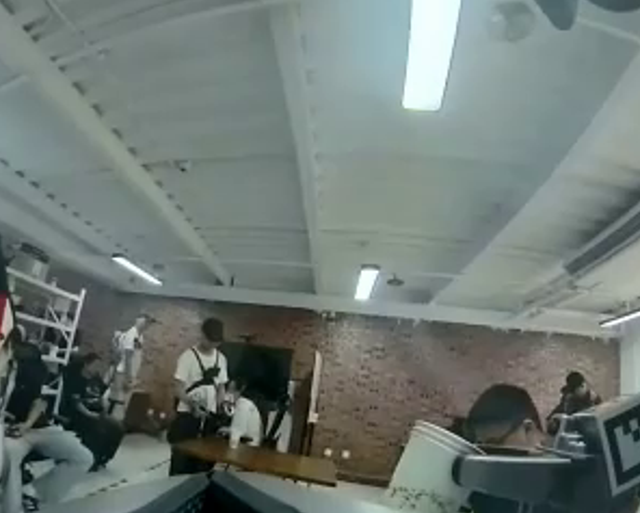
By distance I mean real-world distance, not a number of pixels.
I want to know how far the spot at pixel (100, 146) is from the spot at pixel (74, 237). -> 8.3 feet
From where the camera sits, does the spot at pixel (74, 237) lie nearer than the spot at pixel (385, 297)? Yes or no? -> Yes
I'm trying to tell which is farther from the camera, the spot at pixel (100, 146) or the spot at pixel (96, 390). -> The spot at pixel (96, 390)
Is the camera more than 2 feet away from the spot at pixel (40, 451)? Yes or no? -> Yes
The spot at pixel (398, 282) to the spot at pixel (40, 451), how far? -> 12.5 feet
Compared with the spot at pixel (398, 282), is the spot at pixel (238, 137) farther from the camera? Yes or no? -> No
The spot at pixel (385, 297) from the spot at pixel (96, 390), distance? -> 13.9 feet
